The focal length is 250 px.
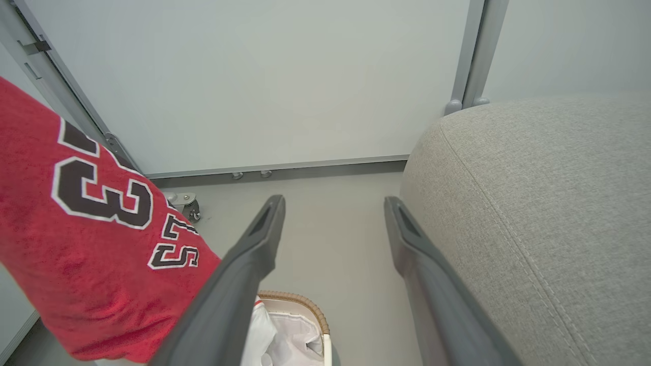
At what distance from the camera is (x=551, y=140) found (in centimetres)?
26.9

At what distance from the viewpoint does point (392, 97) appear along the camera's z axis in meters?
0.631

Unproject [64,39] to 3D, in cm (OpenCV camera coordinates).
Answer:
(-60.9, -33.5, 54.6)

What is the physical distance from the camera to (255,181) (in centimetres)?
85.1

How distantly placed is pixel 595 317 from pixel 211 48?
718 mm

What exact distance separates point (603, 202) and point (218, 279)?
0.297 meters

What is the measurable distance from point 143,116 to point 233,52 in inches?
13.07

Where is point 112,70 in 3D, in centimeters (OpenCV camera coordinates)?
(-52.4, -27.7, 59.5)

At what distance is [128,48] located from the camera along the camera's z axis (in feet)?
1.847

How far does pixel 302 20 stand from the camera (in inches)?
20.70

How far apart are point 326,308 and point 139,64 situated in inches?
27.98

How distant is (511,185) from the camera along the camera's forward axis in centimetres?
24.7

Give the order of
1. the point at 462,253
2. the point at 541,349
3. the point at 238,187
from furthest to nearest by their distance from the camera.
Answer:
the point at 238,187, the point at 462,253, the point at 541,349

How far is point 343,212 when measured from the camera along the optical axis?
2.293ft

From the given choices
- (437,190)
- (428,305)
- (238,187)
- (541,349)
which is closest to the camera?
(428,305)

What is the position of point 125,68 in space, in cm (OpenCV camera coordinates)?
(-48.8, -27.8, 59.3)

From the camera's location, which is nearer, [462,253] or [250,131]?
[462,253]

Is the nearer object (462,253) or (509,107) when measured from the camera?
(462,253)

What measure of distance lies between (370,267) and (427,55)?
1.647 ft

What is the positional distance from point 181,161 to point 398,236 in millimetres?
843

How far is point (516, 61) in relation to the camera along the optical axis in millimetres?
566

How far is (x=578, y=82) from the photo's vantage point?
584 millimetres

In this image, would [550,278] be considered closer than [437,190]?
Yes
